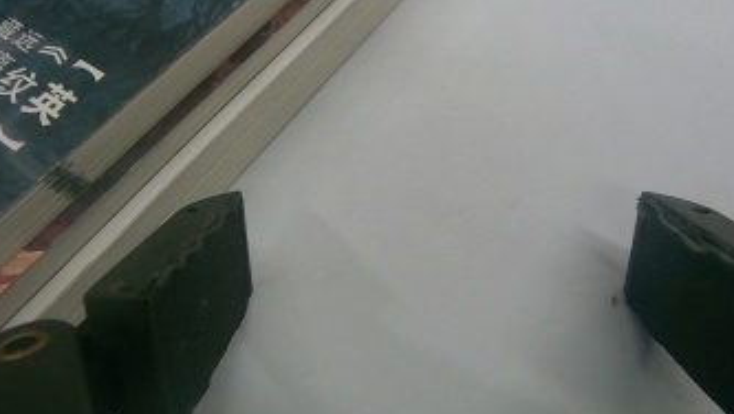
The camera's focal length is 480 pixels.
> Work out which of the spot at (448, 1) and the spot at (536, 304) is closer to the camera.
The spot at (536, 304).
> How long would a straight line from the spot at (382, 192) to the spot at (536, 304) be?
Approximately 4.2 cm.
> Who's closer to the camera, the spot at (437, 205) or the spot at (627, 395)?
The spot at (627, 395).
